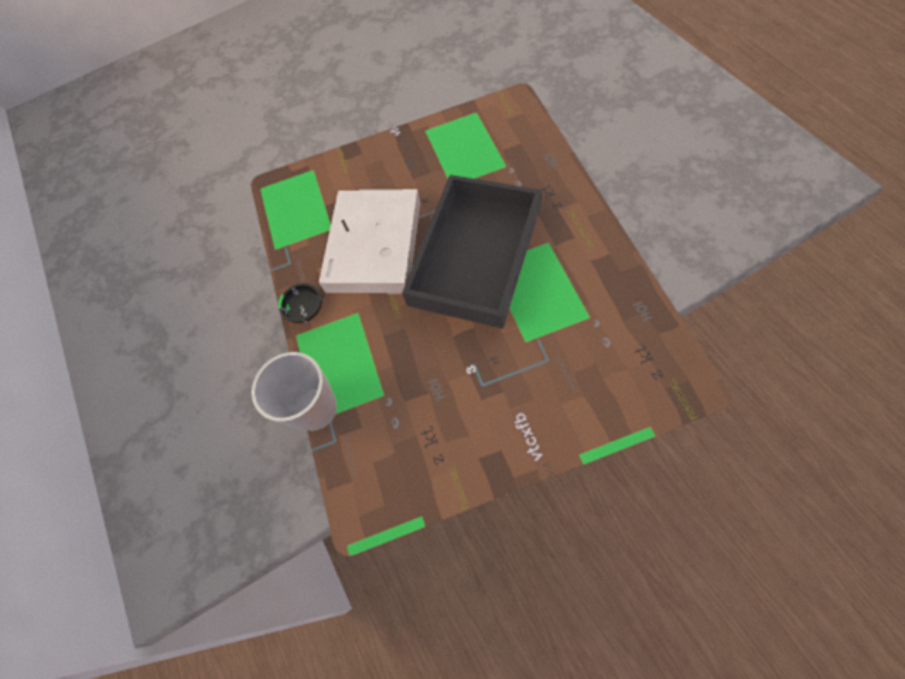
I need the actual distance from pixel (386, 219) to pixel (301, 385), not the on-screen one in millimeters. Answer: 235 millimetres
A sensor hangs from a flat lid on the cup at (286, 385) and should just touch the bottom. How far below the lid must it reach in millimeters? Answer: 76 millimetres
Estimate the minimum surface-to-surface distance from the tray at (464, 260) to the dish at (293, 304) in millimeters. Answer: 105 millimetres
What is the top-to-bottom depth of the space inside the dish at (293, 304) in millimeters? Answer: 11 millimetres
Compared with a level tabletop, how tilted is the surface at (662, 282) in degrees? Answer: 5 deg
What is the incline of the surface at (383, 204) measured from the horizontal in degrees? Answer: 0 deg
